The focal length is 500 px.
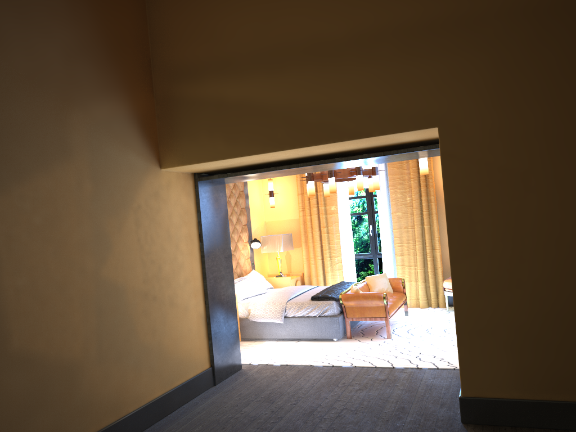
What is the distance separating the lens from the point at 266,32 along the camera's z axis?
4.19 meters

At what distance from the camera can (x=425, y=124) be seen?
12.2 ft

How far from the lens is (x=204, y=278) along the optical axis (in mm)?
5135

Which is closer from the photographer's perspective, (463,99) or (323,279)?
(463,99)

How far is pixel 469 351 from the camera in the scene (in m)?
3.67

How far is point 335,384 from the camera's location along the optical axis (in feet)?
15.9

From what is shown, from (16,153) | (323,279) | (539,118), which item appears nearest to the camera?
(16,153)

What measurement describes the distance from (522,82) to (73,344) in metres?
3.65

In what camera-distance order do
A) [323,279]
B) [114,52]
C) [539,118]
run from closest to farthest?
[539,118] → [114,52] → [323,279]

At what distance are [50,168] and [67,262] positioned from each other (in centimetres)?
67

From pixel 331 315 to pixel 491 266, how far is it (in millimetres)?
3207

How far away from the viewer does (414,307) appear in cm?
838

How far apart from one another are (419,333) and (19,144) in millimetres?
5182

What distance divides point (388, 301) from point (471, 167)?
12.1 feet

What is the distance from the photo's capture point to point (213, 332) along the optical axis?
5.17m

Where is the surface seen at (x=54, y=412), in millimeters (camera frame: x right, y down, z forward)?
(-1555, 1242, 3327)

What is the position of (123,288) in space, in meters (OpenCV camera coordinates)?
(-1.33, 0.50, 4.04)

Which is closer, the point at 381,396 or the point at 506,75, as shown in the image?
the point at 506,75

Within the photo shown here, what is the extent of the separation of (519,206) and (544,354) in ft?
3.45

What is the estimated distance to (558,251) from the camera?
343 cm

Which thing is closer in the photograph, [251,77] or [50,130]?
[50,130]

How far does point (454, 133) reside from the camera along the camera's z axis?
12.0 feet

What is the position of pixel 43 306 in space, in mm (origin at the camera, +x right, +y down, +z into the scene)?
(-1626, 530, 3311)
